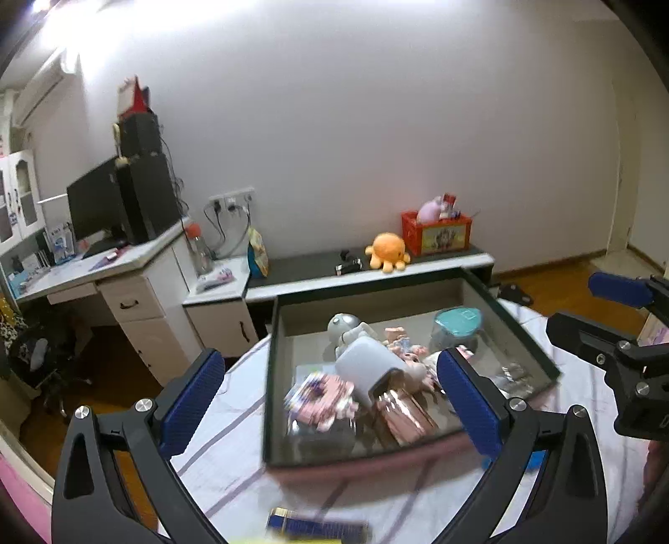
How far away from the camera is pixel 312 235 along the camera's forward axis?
1328 mm

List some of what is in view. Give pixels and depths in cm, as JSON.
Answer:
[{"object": "teal lid", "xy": [458, 330], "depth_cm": 26.9}, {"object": "dark-rimmed storage box", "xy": [269, 376], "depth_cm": 22.8}, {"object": "rose-gold case", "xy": [401, 412], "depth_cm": 19.1}, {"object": "silver robot toy", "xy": [345, 328], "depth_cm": 28.5}]

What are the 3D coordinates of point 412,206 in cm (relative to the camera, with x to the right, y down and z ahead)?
(45.2, -37.1, 129.9)

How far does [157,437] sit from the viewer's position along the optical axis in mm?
53

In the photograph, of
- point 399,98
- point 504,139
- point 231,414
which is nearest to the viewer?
point 231,414

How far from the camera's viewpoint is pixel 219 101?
0.952 metres

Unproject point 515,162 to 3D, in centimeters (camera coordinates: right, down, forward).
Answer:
(118.6, -71.9, 119.6)

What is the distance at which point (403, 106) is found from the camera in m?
1.045

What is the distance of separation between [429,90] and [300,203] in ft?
3.024

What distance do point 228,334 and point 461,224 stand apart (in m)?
1.225

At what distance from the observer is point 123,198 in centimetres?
79.4

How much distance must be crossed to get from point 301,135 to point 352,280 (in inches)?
28.25

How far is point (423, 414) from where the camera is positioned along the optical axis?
18.4cm

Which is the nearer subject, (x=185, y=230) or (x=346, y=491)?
(x=346, y=491)

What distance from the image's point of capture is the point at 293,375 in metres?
0.286

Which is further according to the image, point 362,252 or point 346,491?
point 362,252

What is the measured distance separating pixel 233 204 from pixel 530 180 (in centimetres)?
186.1

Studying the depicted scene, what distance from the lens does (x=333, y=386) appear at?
0.667 feet
